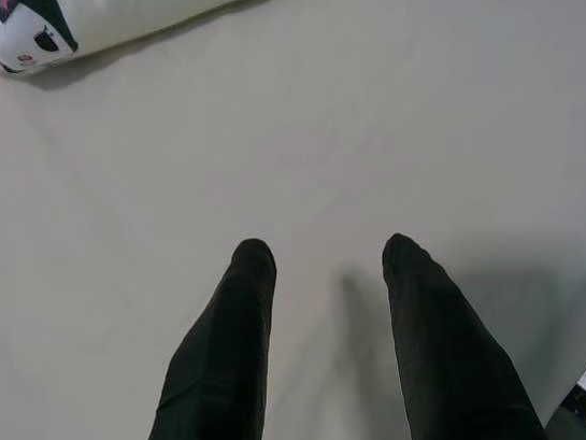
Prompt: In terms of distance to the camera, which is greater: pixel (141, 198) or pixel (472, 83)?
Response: Pixel (141, 198).

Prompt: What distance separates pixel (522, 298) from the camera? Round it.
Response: Approximately 18 centimetres.

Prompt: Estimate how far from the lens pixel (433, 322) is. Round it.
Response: Approximately 7 centimetres.

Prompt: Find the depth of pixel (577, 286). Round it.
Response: Approximately 18 centimetres.

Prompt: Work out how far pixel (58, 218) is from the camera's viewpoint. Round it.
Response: Approximately 33 centimetres.

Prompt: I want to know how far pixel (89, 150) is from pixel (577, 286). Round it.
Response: Approximately 33 centimetres.

